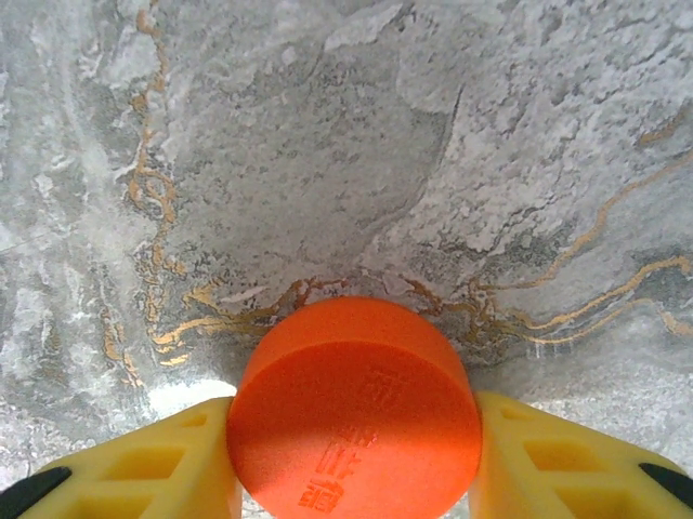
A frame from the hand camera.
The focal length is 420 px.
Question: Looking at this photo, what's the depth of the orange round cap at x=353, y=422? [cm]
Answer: 8.0

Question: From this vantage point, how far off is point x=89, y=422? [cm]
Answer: 10.6

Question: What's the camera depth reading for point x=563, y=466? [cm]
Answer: 7.2

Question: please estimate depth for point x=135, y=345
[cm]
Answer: 9.8

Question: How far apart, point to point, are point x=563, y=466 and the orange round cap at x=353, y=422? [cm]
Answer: 3.7

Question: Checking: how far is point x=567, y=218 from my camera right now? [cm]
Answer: 8.4

